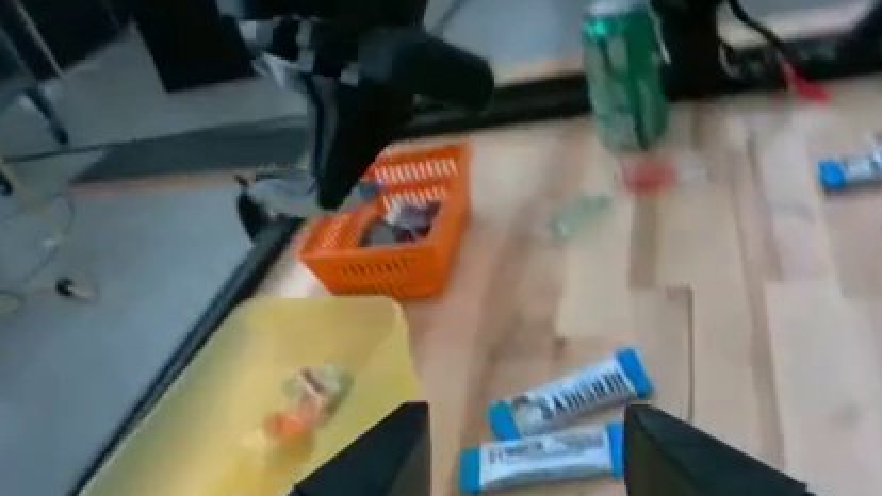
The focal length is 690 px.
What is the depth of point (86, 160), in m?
3.76
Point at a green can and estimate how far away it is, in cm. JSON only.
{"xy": [623, 43], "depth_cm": 55.0}
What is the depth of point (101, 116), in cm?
433.5
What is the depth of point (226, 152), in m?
3.29
